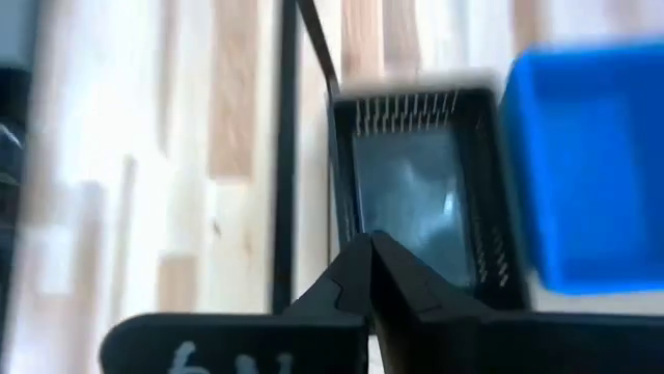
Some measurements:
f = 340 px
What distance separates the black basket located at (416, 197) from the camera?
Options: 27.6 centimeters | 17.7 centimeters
27.6 centimeters
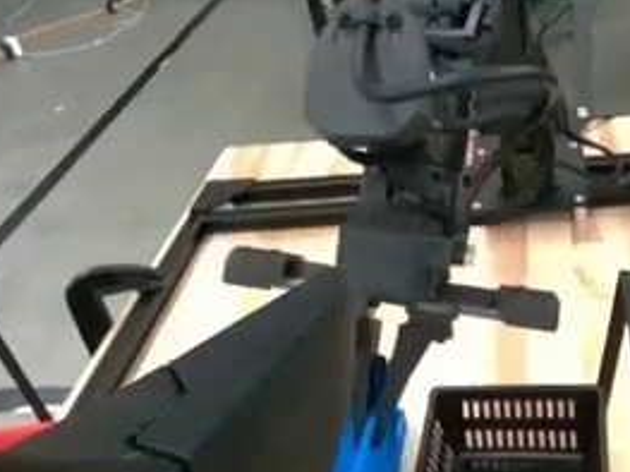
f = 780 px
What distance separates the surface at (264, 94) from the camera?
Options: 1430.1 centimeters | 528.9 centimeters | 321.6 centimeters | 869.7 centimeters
321.6 centimeters
